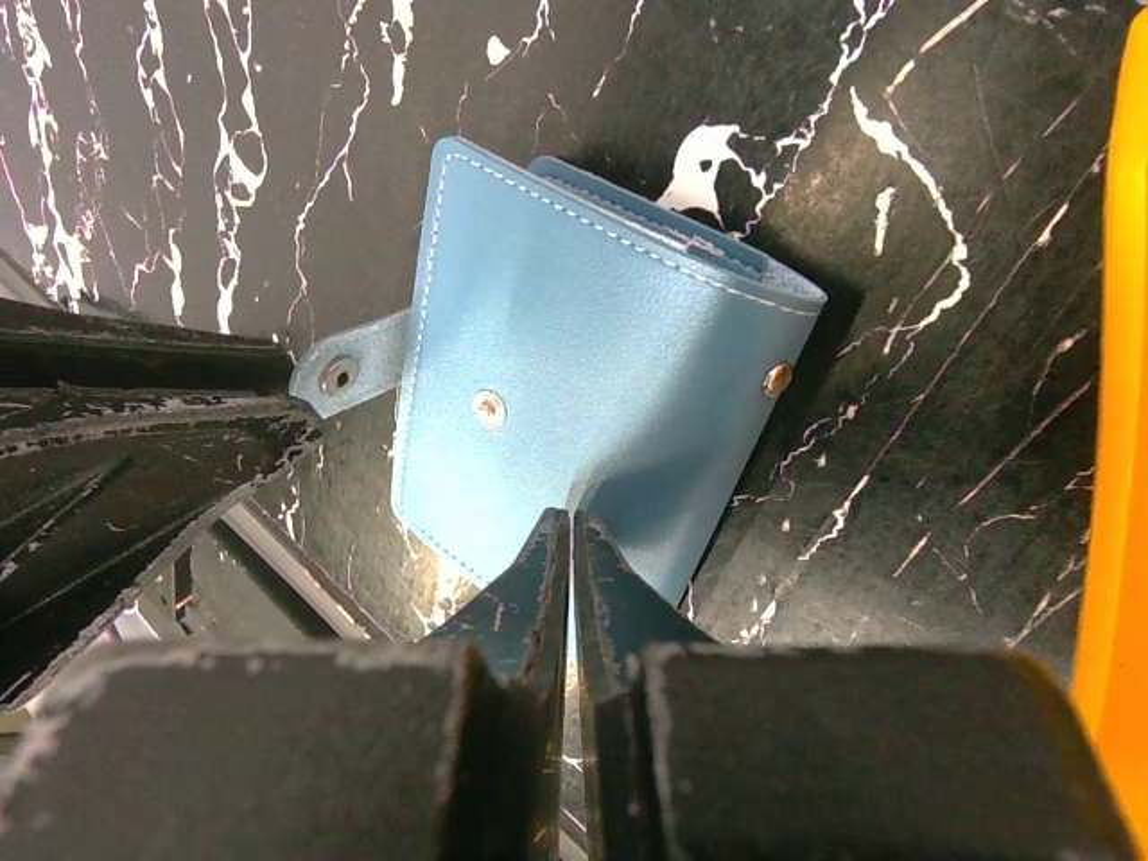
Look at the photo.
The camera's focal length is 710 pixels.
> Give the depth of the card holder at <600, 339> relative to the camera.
It's about 5 in away.
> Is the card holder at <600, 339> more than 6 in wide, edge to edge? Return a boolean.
false
